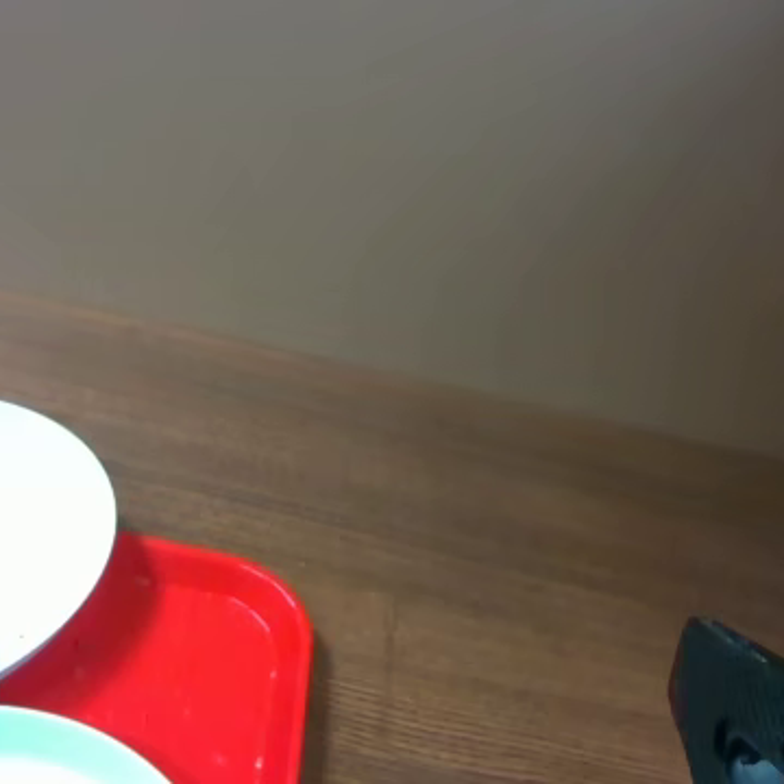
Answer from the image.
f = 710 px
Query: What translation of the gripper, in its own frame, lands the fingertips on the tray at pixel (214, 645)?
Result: left: 2.2 inches; down: 6.6 inches; forward: 6.8 inches
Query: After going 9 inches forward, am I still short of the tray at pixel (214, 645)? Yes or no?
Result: no
